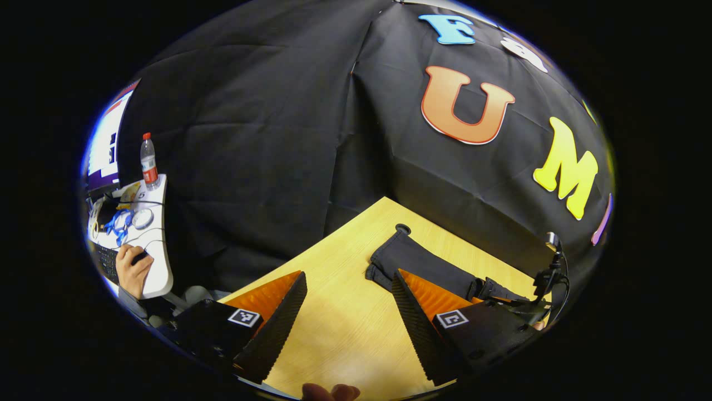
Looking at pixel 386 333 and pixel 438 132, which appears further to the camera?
pixel 438 132

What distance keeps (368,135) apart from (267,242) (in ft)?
2.203

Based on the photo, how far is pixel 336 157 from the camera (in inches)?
29.42

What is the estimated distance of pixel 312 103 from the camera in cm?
52.1

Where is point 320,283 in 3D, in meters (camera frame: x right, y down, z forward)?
(-0.068, 0.177, 0.317)

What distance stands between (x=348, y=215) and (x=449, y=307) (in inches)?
31.72

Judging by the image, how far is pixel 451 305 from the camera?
0.269 ft

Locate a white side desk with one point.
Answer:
[158, 234]

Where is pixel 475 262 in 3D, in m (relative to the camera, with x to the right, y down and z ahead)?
(0.427, 0.231, 0.491)

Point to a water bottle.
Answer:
(149,161)

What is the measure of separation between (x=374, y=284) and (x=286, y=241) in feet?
1.822

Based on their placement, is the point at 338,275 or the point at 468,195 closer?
the point at 338,275

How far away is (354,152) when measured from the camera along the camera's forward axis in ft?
2.326

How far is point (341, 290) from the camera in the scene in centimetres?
31.5

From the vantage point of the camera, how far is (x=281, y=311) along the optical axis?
8.3 centimetres

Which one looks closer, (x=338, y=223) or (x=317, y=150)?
(x=317, y=150)

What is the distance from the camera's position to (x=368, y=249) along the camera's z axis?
1.441 ft

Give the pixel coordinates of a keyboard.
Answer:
(105, 262)

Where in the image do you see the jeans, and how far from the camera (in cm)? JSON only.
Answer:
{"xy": [423, 262], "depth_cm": 43.3}

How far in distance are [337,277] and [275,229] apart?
481 mm

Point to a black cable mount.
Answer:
(551, 272)

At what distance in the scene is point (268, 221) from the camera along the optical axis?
0.671 m
